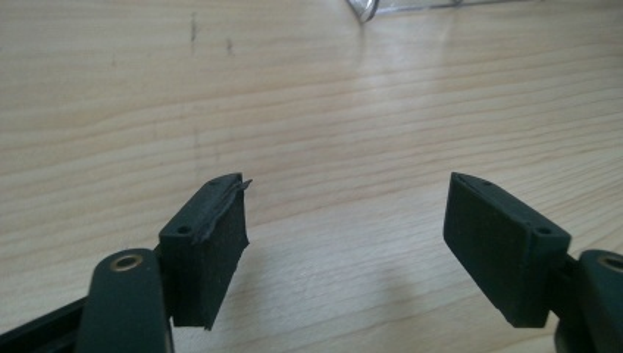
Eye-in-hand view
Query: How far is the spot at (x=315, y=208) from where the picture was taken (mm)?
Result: Approx. 143 mm.
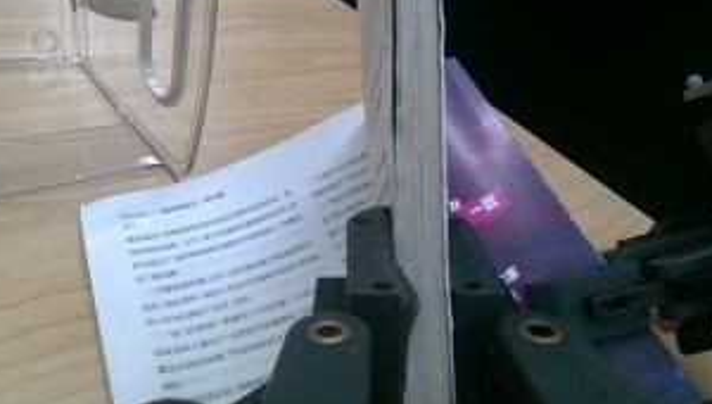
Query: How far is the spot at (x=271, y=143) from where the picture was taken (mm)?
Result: Approx. 315 mm.
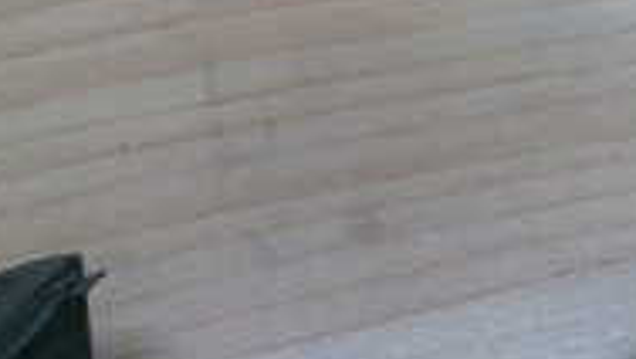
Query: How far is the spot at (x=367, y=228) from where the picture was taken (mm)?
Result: Approx. 122 mm.
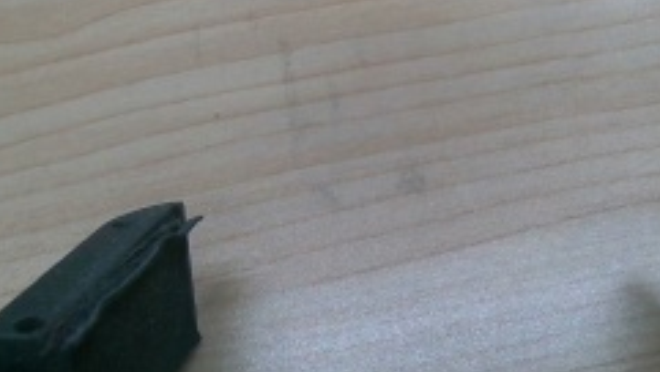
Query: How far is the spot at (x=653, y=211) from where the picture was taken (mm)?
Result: Approx. 114 mm.
